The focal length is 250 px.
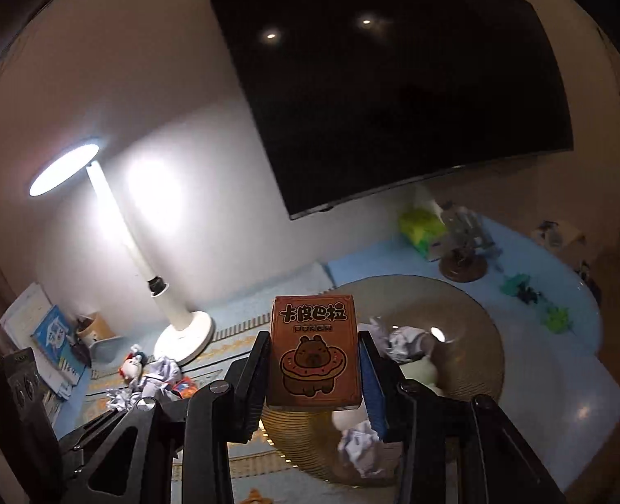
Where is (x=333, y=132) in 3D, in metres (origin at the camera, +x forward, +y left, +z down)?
(0.358, -0.036, -0.185)

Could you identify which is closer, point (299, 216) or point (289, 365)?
point (289, 365)

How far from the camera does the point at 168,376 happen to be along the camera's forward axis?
13.90 inches

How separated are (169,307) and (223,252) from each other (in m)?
0.17

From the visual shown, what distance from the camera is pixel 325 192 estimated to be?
395mm

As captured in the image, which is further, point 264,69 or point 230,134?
point 230,134

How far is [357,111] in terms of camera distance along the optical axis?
349 mm

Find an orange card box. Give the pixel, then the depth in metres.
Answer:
(315, 352), 0.101 metres

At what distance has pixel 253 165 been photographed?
45.9 centimetres

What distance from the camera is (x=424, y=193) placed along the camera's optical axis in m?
0.48

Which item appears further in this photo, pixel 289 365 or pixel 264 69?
pixel 264 69

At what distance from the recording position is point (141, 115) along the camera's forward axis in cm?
35.8

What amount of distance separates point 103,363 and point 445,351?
2.541 feet

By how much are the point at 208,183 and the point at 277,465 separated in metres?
0.48

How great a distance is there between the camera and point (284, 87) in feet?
1.05

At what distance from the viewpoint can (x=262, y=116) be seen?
0.34 m

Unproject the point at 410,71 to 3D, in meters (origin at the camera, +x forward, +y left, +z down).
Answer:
(0.326, -0.169, -0.315)

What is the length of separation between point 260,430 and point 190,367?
212 mm
